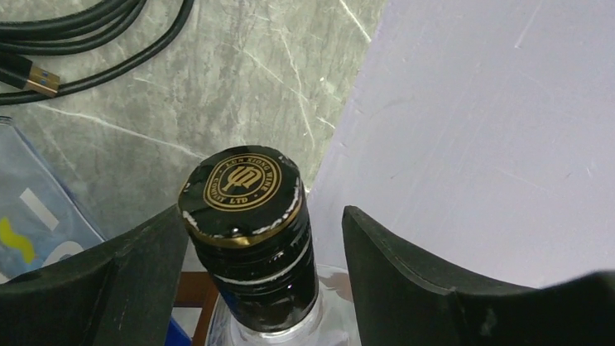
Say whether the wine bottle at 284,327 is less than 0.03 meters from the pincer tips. no
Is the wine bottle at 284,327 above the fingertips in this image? no
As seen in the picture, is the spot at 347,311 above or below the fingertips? below
